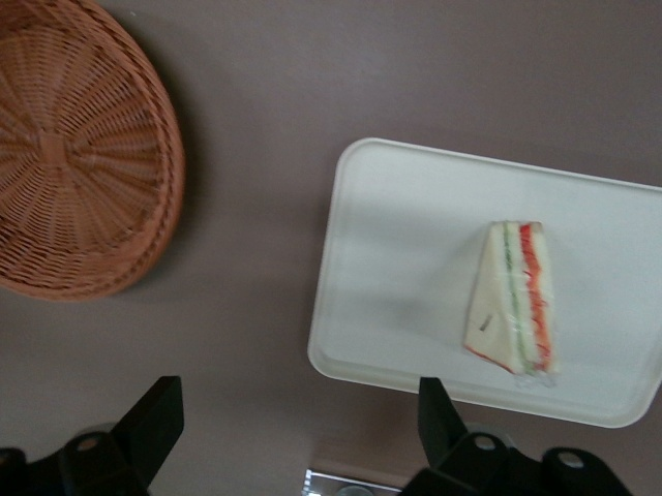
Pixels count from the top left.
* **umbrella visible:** No
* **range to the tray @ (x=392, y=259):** 41.8 cm
